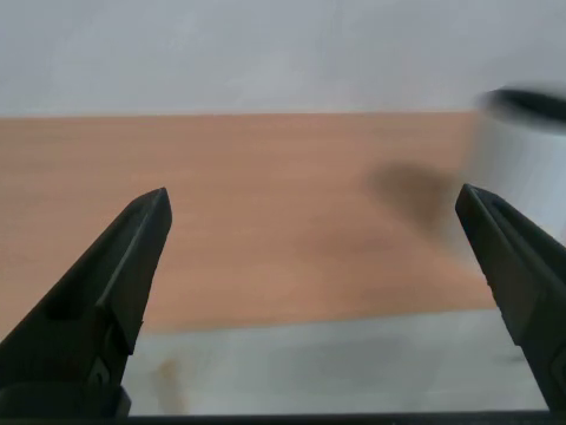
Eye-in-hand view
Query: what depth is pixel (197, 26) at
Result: 76.0cm.
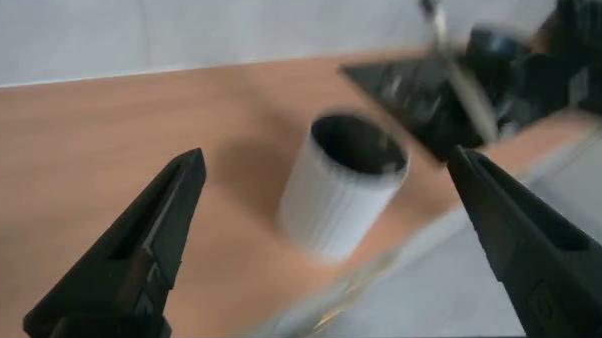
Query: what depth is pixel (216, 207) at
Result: 52.4cm.
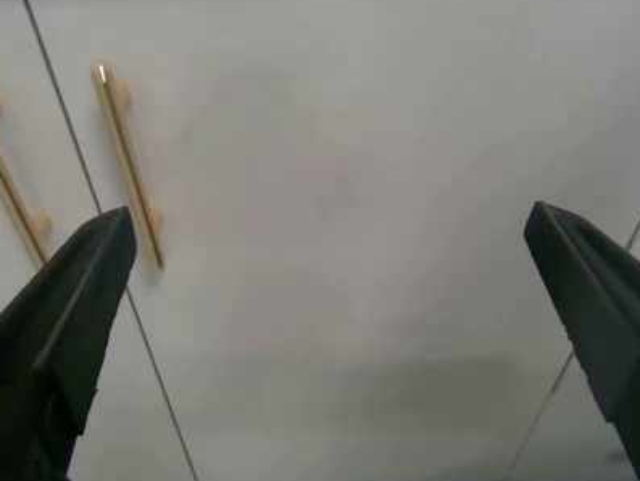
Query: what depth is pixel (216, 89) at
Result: 27.5cm.
